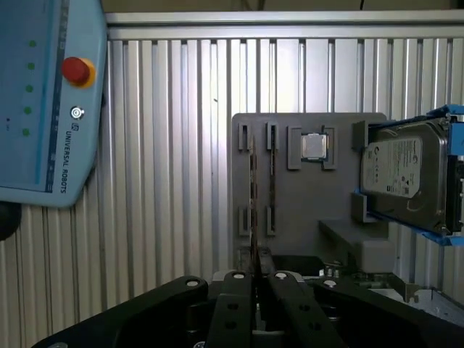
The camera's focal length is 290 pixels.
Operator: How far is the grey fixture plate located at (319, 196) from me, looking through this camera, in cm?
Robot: 38.6
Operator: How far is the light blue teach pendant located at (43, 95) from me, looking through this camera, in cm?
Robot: 35.8
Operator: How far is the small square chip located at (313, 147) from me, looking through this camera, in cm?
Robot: 37.4
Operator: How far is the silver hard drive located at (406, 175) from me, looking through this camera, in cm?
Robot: 28.3
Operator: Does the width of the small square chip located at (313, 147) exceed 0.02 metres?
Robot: yes
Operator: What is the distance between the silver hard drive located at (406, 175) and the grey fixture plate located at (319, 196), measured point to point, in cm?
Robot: 12.1
